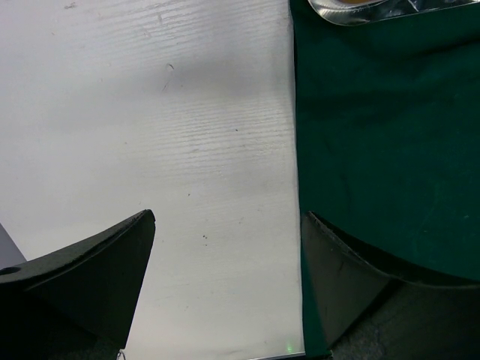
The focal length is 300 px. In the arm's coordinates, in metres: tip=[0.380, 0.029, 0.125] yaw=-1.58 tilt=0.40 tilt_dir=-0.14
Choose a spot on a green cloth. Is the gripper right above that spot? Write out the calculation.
Green cloth: pixel (387, 112)
Spot straight below the gripper: (227, 141)
Gap right in the picture: about 0.127 m
Gap up in the picture: about 0.025 m
Picture right, in the arm's axes = (cos(yaw), sin(yaw)) = (cos(-1.58), sin(-1.58)) = (-0.009, -1.000)
Picture up, in the arm's axes = (-sin(yaw), cos(yaw)) = (1.000, -0.009)
Move = gap right * picture right + gap up * picture up = 0.127 * (-0.009, -1.000) + 0.025 * (1.000, -0.009) = (0.024, -0.127) m
Target = tip + move = (0.380, 0.029) + (0.024, -0.127) = (0.404, -0.098) m
Distance to move = sqrt(0.024^2 + (-0.127)^2) = 0.129 m
Lined up (within 0.02 m)? 0.129 >= 0.02, so no
